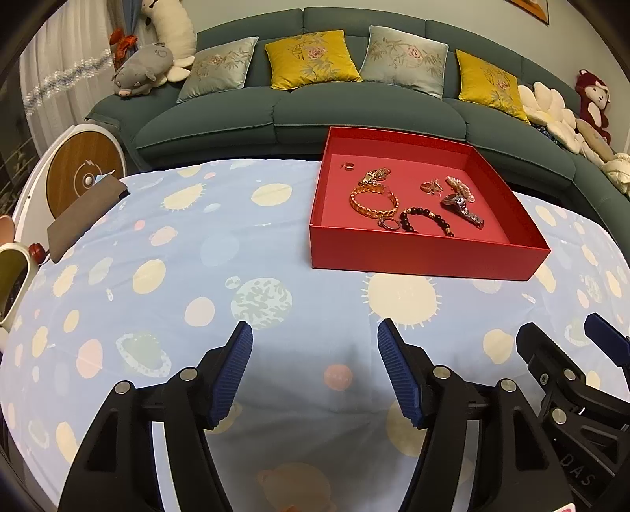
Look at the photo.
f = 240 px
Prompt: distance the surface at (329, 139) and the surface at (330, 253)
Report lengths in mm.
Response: about 190 mm

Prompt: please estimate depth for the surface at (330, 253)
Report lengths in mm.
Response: about 197 mm

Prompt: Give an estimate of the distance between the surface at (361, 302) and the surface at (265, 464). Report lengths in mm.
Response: about 142 mm

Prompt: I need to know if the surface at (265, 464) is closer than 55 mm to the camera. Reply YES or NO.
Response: NO

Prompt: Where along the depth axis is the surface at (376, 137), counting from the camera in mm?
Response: about 327 mm

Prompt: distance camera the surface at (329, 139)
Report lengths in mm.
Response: about 300 mm

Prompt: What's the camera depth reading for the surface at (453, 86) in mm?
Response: about 843 mm

